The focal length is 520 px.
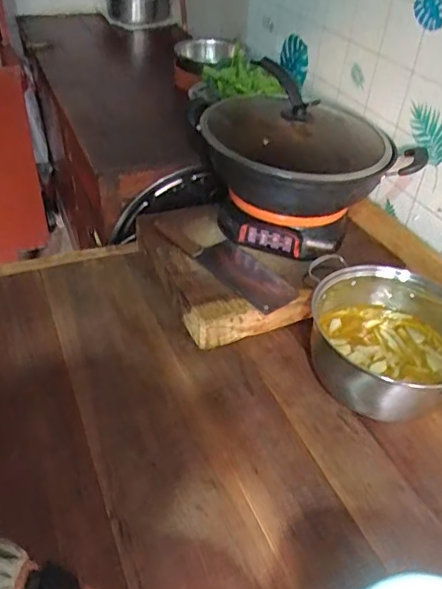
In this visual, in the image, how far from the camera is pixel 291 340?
89.1cm

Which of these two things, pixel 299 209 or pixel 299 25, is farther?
pixel 299 25

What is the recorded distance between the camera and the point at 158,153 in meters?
1.110

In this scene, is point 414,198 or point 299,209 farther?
point 414,198

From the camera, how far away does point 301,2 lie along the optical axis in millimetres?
1262

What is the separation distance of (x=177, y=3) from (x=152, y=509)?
7.102 ft

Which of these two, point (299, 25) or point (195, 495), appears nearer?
point (195, 495)

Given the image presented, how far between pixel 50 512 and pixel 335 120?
2.623ft

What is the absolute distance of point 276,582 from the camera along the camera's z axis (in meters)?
0.585

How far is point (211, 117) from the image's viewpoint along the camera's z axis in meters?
1.002

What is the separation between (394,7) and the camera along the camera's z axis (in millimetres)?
939

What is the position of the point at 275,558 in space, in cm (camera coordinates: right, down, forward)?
(6.3, 30.8, 60.2)

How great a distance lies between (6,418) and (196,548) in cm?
32.5

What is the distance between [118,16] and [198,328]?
184.0cm

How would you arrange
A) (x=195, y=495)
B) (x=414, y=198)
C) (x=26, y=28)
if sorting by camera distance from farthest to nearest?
(x=26, y=28), (x=414, y=198), (x=195, y=495)

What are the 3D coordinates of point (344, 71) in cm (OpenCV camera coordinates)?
(26.7, -48.1, 110.9)

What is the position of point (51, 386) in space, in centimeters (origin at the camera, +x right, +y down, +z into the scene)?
(-24.9, 13.6, 76.7)

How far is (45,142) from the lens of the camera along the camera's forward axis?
2124 mm

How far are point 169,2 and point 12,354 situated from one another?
189.7 centimetres

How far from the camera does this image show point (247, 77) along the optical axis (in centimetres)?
124.1

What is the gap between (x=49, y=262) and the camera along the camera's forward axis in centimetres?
101.2

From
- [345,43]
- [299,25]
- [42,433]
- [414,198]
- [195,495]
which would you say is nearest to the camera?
[195,495]

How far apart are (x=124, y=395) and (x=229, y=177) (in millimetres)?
533
